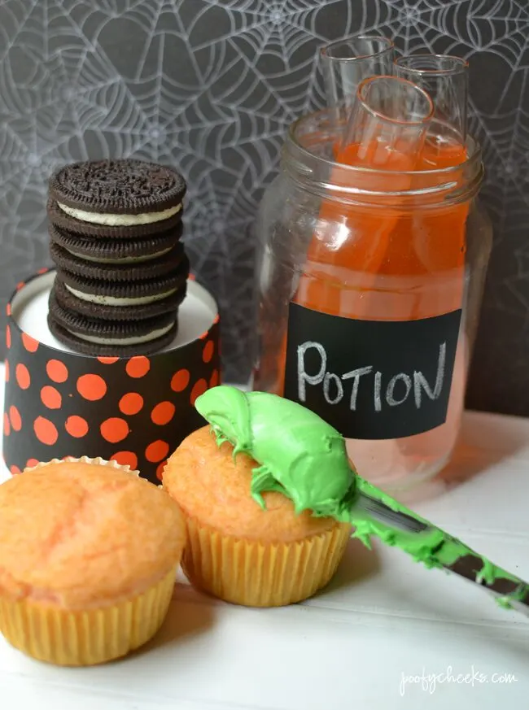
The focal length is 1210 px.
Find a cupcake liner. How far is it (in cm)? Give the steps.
Location: (261, 564)
Edges: (181, 564), (338, 564)
Apparent size = 338 − 181 = 157 px
True size ≈ 5.4 cm
Distance from the camera = focal length × true size ÷ apparent size = 1210 × 5.4 ÷ 157 = 41.6 cm
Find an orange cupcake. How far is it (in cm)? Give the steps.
Location: (247, 530)
Edges: (170, 459), (315, 592)
Apparent size = √((315 − 170)² + (592 − 459)²) = 197 px
True size ≈ 6.8 cm
Distance from the camera = focal length × true size ÷ apparent size = 1210 × 6.8 ÷ 197 = 41.8 cm
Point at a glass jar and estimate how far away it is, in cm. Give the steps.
Location: (370, 299)
Edges: (325, 111), (400, 488)
Apparent size = √((400 − 325)² + (488 − 111)²) = 384 px
True size ≈ 14.4 cm
Distance from the camera = focal length × true size ÷ apparent size = 1210 × 14.4 ÷ 384 = 45.4 cm
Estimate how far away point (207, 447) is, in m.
0.432
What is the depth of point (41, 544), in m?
0.386
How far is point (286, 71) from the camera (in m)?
0.491
